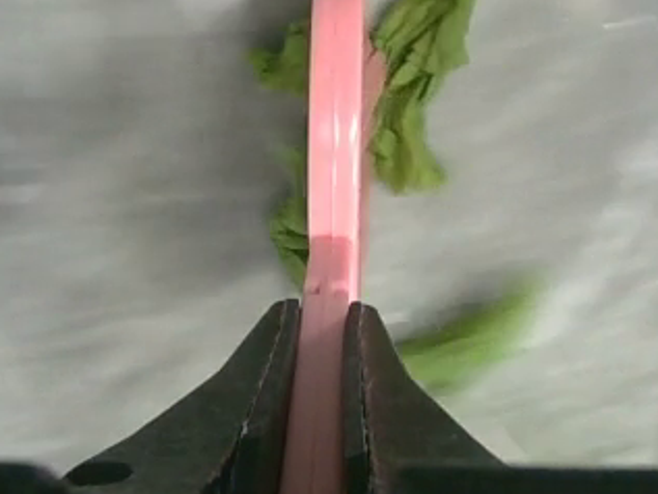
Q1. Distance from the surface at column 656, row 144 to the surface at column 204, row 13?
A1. 7.2 inches

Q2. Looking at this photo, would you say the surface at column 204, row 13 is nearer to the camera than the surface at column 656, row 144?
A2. yes

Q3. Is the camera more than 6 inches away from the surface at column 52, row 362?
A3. yes

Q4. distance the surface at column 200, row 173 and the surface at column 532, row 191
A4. 5.0 inches

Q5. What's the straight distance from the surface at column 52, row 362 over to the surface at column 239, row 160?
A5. 3.8 inches

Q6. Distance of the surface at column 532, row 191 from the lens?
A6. 12.2 inches

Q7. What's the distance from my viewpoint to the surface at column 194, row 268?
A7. 11.2 inches

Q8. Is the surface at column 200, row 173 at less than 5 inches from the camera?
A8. no

